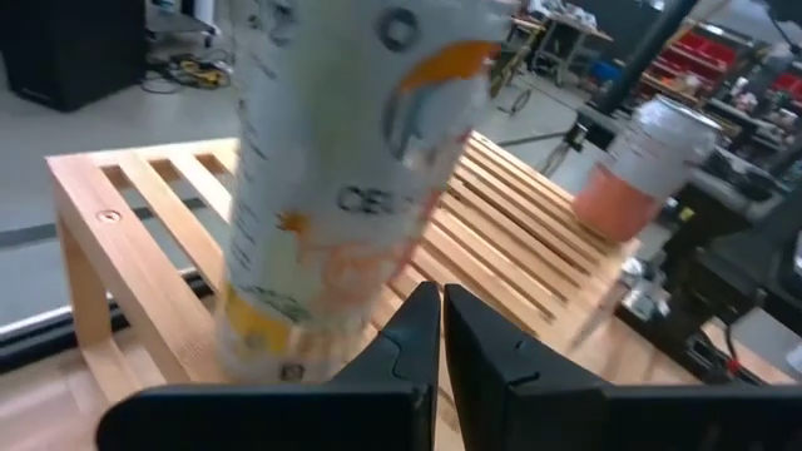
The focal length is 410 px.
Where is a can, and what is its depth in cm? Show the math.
Pixel: (664, 144)
Edges: (613, 141), (672, 193)
Span in the image = sqrt((672 - 613)^2 + (193 - 141)^2) = 79 px
Actual span: about 6.4 cm
Distance = focal length * actual span / span in the image = 410 * 6.4 / 79 = 33.2 cm
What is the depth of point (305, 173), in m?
0.098
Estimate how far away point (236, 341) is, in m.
0.139
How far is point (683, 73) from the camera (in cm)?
442.1
